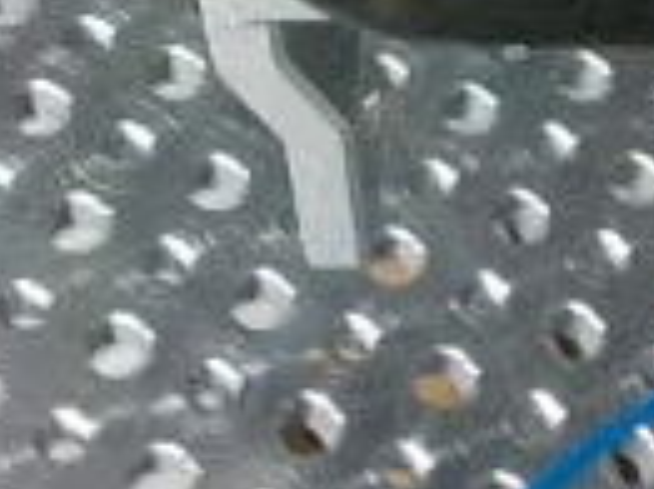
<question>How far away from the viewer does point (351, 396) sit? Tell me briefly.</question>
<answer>About 21 cm from the camera.</answer>
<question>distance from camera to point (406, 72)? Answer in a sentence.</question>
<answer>It's roughly 24 cm from the lens.</answer>
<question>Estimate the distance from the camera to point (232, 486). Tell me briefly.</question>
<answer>About 20 cm.</answer>
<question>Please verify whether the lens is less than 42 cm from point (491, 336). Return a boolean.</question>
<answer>true</answer>
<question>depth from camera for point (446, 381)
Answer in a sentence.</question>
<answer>Point (446, 381) sits about 21 cm away.</answer>
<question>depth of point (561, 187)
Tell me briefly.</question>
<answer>Around 23 cm.</answer>
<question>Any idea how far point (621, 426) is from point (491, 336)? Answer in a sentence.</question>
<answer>They're about 2 cm apart.</answer>
